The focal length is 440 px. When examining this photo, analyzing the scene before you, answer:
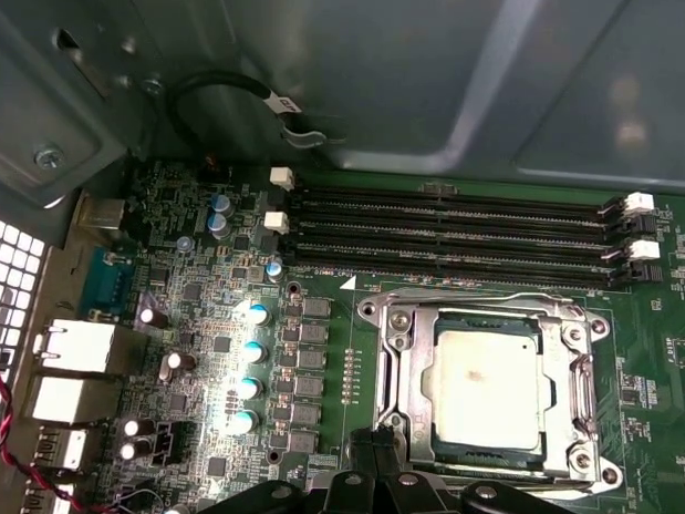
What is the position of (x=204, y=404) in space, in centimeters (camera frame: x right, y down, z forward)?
(-5.5, 5.9, 17.2)

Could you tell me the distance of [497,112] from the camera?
157 millimetres

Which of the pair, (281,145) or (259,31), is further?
(281,145)

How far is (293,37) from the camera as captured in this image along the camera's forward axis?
13.5cm

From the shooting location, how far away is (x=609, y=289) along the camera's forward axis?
18.4 cm

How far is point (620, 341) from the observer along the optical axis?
178 mm

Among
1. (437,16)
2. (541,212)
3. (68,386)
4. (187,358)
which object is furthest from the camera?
(541,212)

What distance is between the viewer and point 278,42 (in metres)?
0.138

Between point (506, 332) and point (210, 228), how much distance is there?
12.8cm

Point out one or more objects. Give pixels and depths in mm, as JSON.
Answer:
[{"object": "cpu cover", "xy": [572, 379], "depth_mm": 167}, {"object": "memory-slot", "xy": [450, 228], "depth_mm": 190}]

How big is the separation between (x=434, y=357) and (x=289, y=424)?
0.062m

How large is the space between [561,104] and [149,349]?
0.592 feet

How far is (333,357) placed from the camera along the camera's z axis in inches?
6.97

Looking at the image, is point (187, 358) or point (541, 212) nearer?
point (187, 358)

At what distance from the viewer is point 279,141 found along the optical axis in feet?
0.608

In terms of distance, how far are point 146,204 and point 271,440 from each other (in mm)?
117

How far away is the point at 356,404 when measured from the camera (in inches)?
6.74

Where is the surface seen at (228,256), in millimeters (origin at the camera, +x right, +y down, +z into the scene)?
(-49, 0, 190)
